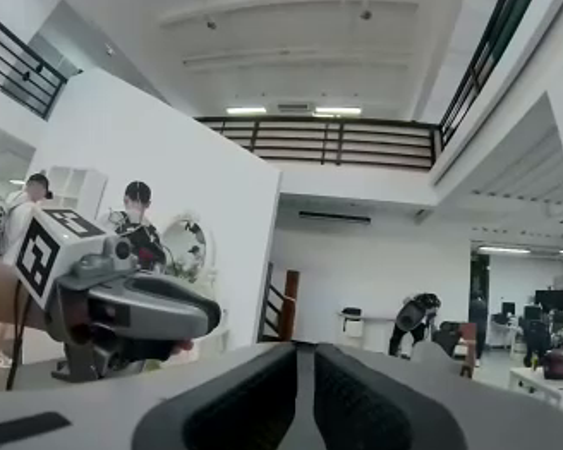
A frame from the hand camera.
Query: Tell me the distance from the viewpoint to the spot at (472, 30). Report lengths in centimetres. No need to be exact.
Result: ~267 cm
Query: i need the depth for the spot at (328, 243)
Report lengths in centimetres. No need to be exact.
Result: ~436 cm
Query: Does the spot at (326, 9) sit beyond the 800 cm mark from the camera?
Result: no
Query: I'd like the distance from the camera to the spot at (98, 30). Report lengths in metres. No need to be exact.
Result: ~3.45 m
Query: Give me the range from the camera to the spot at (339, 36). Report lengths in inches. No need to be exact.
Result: ~176 in
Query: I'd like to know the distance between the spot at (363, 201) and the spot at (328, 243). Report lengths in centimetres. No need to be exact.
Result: ~115 cm
